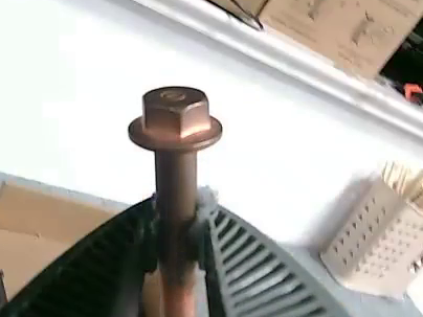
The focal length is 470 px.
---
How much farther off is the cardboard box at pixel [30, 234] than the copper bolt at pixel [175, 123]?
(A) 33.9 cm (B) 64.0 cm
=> (A)
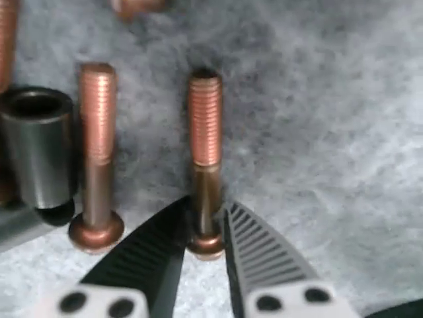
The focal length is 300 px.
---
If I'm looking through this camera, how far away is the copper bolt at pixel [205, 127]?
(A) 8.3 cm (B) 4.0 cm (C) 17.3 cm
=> (A)
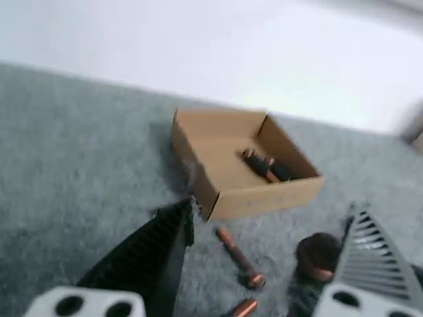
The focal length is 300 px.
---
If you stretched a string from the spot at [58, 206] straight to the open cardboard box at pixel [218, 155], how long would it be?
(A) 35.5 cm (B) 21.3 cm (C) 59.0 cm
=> (B)
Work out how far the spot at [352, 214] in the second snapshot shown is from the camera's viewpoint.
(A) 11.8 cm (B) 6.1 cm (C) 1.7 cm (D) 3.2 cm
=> (A)
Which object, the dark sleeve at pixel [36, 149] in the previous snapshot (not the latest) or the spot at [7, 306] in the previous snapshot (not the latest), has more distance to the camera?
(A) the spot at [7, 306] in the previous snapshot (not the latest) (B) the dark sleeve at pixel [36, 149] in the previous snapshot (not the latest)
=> (A)
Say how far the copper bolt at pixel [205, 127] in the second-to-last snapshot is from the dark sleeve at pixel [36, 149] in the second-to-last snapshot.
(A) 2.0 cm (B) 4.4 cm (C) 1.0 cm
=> (B)
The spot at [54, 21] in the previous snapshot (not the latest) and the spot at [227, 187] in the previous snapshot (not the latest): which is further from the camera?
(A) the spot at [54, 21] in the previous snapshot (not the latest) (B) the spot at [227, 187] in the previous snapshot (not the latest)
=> (B)
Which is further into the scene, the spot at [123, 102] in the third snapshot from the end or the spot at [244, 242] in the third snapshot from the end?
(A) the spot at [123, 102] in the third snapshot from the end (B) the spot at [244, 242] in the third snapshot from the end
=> (A)
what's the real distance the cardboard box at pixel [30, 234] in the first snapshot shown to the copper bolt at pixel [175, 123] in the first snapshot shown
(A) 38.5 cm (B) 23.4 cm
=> (A)
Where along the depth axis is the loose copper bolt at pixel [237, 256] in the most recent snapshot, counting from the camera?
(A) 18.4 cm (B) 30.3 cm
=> (B)
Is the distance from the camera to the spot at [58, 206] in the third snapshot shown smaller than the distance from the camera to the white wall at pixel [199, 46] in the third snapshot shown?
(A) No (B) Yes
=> (B)
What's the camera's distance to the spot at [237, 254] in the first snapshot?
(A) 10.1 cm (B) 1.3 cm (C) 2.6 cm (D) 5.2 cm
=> (A)
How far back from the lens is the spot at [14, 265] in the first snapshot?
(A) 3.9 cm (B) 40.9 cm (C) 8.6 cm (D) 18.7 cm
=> (B)
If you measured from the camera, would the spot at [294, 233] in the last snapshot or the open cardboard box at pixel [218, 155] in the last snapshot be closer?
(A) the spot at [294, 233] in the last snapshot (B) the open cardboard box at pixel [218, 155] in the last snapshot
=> (A)
